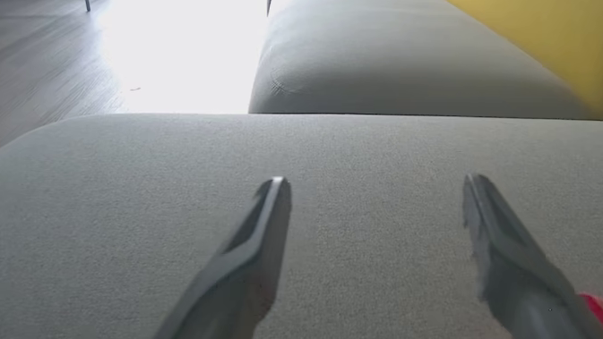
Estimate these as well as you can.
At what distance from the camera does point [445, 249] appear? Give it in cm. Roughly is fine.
approximately 29 centimeters
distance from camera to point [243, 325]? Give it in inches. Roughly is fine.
approximately 3 inches
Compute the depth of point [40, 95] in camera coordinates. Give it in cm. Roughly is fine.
approximately 143 centimeters
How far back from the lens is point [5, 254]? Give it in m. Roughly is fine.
approximately 0.31 meters
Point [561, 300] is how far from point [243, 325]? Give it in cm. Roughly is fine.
approximately 5 centimeters
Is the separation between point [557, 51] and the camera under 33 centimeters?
no
